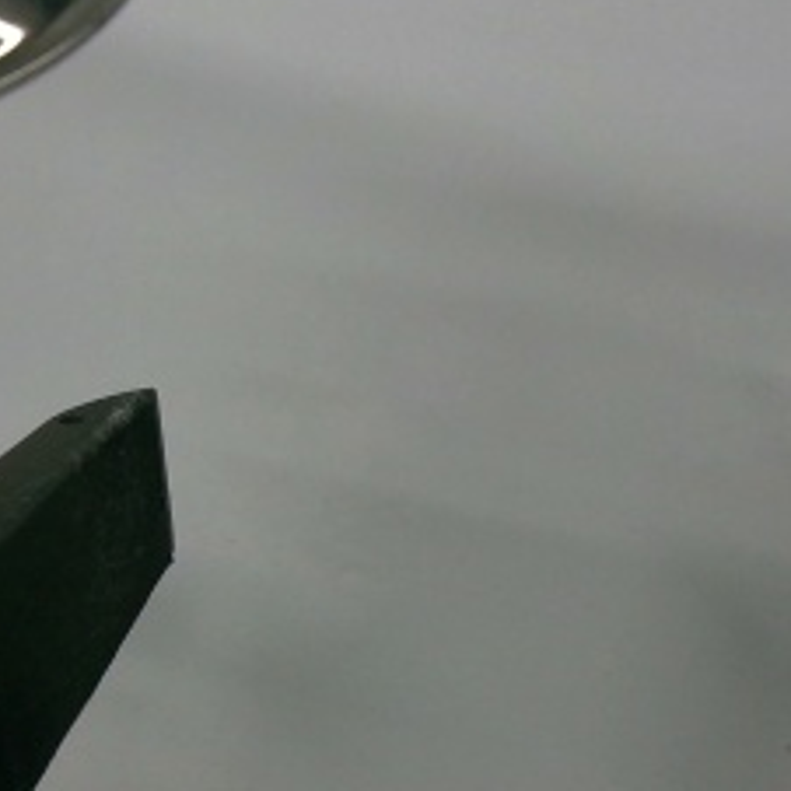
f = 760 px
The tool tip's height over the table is 1.6 cm.
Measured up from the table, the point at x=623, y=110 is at 0.0 cm.
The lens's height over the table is 11.7 cm.
